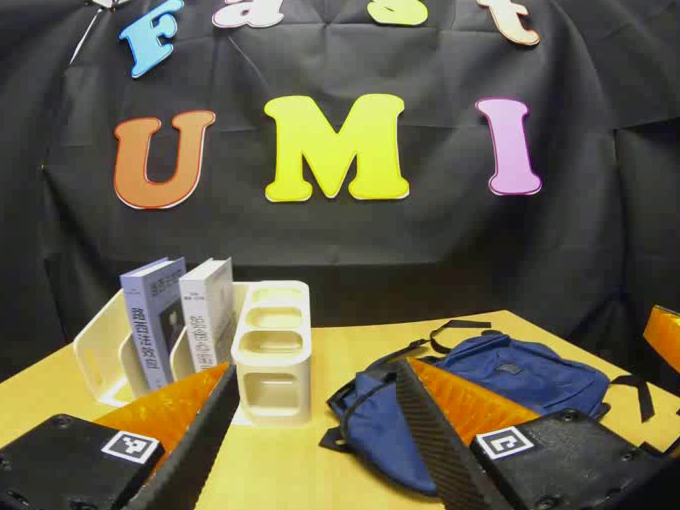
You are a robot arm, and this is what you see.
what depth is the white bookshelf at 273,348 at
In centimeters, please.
Around 41.9 centimeters.
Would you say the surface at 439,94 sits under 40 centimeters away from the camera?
no
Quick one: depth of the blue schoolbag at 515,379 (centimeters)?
I'd say 39.3 centimeters.
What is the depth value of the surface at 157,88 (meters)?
Roughly 0.664 meters from the viewpoint.
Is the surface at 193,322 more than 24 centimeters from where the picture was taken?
yes
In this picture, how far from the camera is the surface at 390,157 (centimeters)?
That's 71.9 centimeters.
